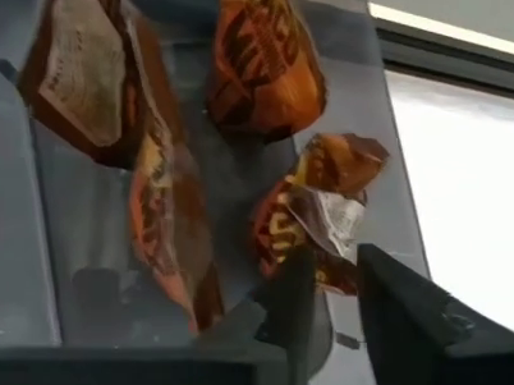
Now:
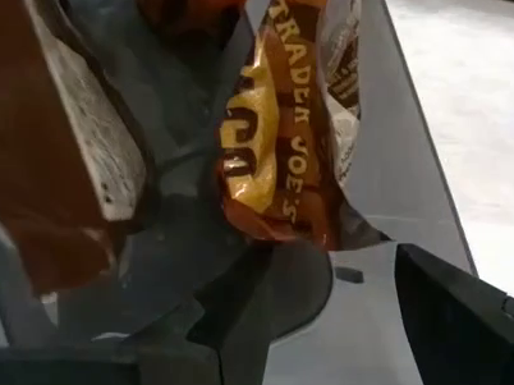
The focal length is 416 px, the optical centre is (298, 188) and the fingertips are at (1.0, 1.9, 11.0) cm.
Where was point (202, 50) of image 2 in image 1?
[248, 140]
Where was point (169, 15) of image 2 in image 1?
[232, 119]
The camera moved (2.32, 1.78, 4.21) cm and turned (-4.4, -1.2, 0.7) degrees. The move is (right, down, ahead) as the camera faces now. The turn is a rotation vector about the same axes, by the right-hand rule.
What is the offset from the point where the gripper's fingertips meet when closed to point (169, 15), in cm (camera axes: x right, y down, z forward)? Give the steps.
Match in image 1: (232, 119)
Lens distortion: small
Corrected for the turn = (232, 119) rotated by (4.4, 1.2, -0.7) degrees = (239, 87)
Shift in y = 87 − 15 = 72 px
Pixels from centre = 87 − 188 = -101 px
Depth = (focal length × move down − pixels from centre × move ahead) ÷ shift = (416 × 1.78 − (-101) × 4.21) ÷ 72 = (740.48 − (-425.21)) ÷ 72 = 1165.69 ÷ 72 = 16.2 cm
Right of the camera = (x − centre x) × depth ÷ focal length = (169 − 298) × 16.2 ÷ 416 = -5.0 cm
Down from the camera = (y − centre y) × depth ÷ focal length = (15 − 188) × 16.2 ÷ 416 = -6.7 cm
Offset = (right, down, depth) − fingertips = (-5.0, -6.7, 16.2) − (1.0, 1.9, 11.0) = (-6.0, -8.6, 5.2) cm
Between the fingers? no
